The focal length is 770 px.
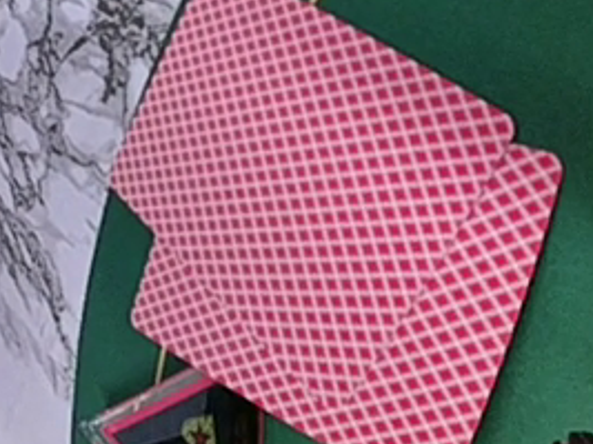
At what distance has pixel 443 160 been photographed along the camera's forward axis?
0.439 ft

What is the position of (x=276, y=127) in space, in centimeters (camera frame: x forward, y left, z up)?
(15.8, 0.4, 2.0)

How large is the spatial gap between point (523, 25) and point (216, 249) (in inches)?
3.14

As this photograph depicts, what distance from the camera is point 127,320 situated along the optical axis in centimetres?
20.0

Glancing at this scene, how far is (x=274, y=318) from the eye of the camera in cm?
15.3

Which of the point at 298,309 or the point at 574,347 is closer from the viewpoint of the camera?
the point at 574,347

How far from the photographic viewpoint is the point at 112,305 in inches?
8.06

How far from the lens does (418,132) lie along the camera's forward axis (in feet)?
0.450

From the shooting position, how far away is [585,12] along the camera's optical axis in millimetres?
116

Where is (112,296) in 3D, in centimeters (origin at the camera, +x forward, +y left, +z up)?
(20.5, 5.0, -2.1)

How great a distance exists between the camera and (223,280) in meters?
0.163

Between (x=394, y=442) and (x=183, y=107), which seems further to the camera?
(x=183, y=107)

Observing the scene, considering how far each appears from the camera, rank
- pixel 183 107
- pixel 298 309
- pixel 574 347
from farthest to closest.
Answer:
pixel 183 107 → pixel 298 309 → pixel 574 347

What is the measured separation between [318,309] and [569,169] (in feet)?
0.178

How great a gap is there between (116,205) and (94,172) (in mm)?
17

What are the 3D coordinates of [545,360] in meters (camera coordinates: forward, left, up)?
(0.125, -0.042, -0.024)

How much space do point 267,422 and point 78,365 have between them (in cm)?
7.6

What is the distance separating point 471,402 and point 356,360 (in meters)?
0.024

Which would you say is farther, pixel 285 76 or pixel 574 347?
pixel 285 76

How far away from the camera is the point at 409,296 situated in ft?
0.445

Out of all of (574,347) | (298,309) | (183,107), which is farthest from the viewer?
(183,107)

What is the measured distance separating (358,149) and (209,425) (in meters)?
0.073

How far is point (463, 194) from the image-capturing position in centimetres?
13.2
